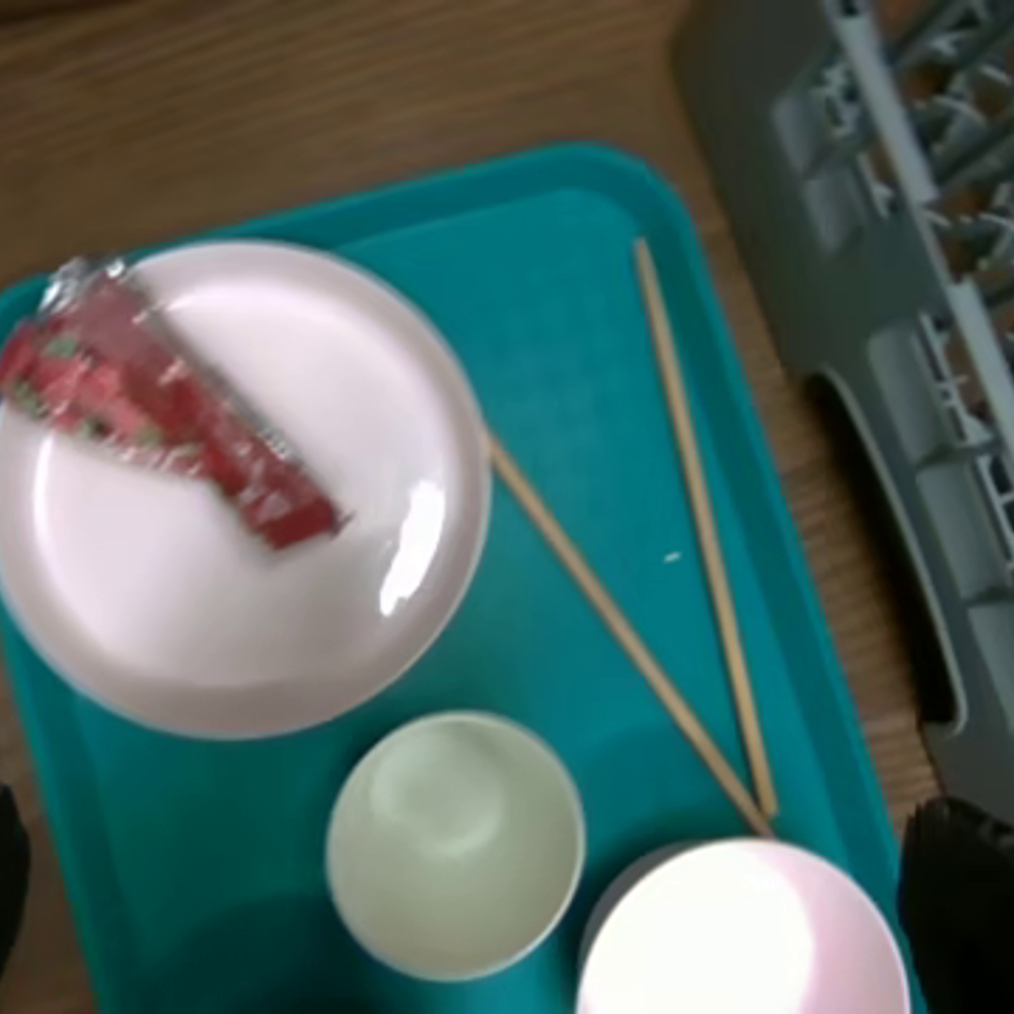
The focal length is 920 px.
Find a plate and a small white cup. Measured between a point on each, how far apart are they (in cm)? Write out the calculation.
Plate: at (223, 637), depth ≈ 35.0 cm
Small white cup: at (454, 832), depth ≈ 35.0 cm
Offset across the image ≈ 11.5 cm
Depth offset = 35.0 - 35.0 = 0.0 cm
Distance = √(offset across the image² + depth offset²) = √(11.5² + 0.0²) = 11.5 cm
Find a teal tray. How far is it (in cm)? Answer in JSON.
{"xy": [499, 238], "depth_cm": 37.7}
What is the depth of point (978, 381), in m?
0.29
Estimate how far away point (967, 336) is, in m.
0.29
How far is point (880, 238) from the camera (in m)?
0.31
